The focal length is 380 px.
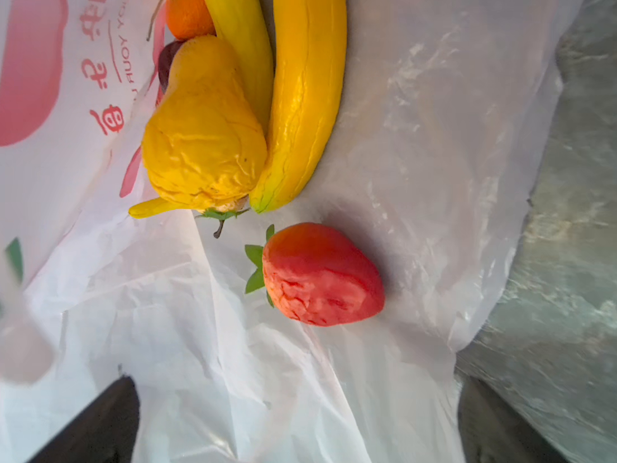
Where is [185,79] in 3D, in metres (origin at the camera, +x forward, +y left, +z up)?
(0.172, 0.059, 0.069)

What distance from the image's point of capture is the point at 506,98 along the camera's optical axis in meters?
0.126

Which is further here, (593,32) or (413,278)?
(413,278)

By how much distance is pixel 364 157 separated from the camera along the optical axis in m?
0.189

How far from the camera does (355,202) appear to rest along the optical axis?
208 millimetres

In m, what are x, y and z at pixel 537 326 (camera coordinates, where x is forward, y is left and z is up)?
(0.152, -0.088, -0.033)

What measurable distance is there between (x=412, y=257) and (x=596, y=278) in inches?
2.92

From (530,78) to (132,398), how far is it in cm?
14.5

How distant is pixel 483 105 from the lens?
0.133m

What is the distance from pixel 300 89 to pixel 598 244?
124mm

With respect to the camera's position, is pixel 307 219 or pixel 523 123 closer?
pixel 523 123

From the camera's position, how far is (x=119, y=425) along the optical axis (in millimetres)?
91

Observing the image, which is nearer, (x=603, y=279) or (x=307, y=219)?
(x=603, y=279)

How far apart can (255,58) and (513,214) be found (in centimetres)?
13.9

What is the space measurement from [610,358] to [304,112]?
0.474ft

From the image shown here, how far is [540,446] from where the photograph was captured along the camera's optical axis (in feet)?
0.253

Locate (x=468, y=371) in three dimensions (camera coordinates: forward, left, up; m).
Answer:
(0.191, -0.076, -0.061)

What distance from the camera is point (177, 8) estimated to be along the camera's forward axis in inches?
8.03

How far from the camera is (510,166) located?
13.5 cm

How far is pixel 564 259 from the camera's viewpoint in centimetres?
13.4

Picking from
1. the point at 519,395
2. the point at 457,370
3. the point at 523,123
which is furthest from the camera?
the point at 457,370

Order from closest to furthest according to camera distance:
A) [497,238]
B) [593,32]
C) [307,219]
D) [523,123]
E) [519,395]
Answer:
[593,32]
[523,123]
[497,238]
[519,395]
[307,219]

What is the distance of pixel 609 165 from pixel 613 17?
3.9 centimetres
